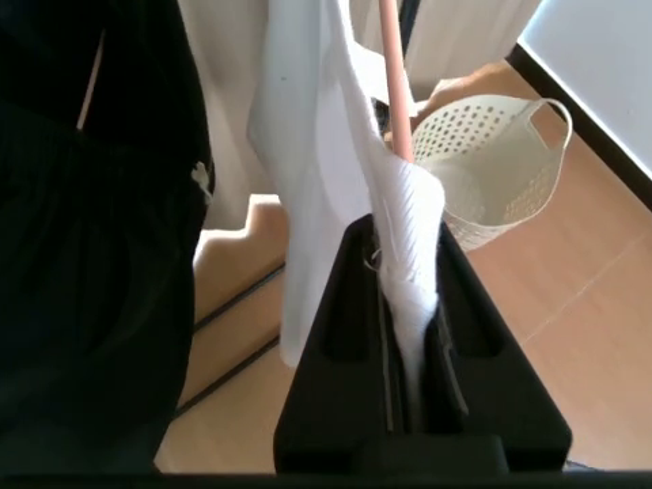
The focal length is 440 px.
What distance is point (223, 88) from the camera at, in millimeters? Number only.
912

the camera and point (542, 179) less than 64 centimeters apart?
no

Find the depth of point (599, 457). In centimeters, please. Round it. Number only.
113

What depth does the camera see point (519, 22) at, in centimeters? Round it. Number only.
138

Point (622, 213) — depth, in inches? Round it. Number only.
55

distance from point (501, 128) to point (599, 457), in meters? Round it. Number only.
0.95

